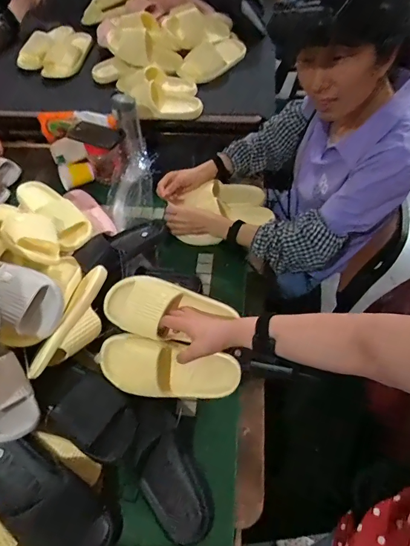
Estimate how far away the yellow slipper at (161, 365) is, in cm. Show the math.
Opposite edges: (96, 357), (239, 384)
True span across the line of sight ≈ 27.3 cm
Apparent span = √((239 - 96)² + (384 - 357)²) = 146 px
Focal length ≈ 380 px
Distance from the camera = focal length · true span / apparent span = 380 · 27.3 / 146 = 71.1 cm
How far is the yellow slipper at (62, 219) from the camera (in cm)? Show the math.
Opposite edges: (22, 183), (82, 245)
True span across the line of sight ≈ 21.2 cm
Apparent span = √((82 - 22)² + (245 - 183)²) = 86 px
Distance from the camera = focal length · true span / apparent span = 380 · 21.2 / 86 = 93.7 cm
